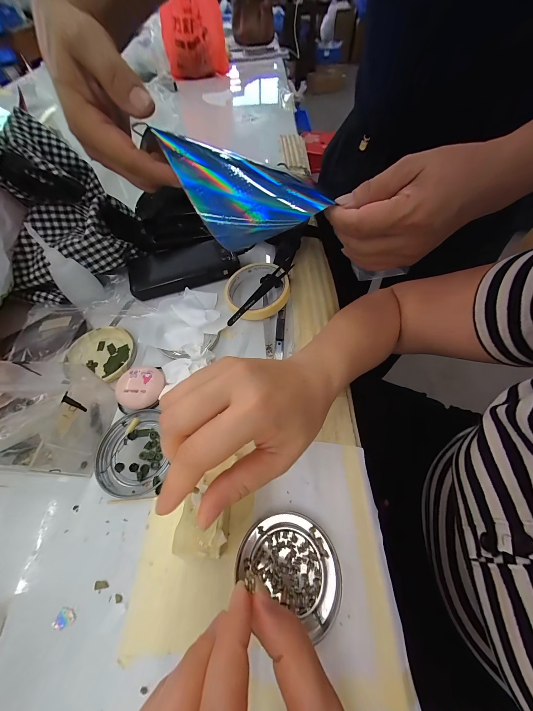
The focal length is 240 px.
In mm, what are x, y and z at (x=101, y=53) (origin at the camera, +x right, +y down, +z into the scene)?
(-118, -216, 174)

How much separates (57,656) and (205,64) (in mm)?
1565

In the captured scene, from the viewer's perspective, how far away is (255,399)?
0.421ft

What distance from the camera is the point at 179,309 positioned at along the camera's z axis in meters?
0.320

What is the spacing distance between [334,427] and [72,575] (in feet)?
0.839

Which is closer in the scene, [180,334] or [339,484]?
[339,484]

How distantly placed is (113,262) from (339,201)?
302mm

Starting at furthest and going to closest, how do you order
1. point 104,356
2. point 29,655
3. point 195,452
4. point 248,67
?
1. point 248,67
2. point 104,356
3. point 29,655
4. point 195,452

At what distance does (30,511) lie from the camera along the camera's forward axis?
0.723 feet

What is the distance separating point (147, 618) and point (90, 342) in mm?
284

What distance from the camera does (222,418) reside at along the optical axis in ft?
0.417

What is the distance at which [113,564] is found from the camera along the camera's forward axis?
0.657ft

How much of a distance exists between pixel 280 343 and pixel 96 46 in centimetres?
27.9

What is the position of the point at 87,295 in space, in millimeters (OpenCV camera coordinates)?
(-242, -81, 330)

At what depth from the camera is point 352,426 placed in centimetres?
25.4

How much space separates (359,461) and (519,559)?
0.114 metres

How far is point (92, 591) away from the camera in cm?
19.2

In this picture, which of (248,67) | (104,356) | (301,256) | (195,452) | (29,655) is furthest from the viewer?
(248,67)

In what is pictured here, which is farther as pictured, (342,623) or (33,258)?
(33,258)

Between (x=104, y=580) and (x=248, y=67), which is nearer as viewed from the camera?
(x=104, y=580)

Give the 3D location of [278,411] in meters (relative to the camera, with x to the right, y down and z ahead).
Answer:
(0.007, 0.031, 0.133)

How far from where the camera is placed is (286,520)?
20.8 centimetres

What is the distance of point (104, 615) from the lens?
0.183 metres
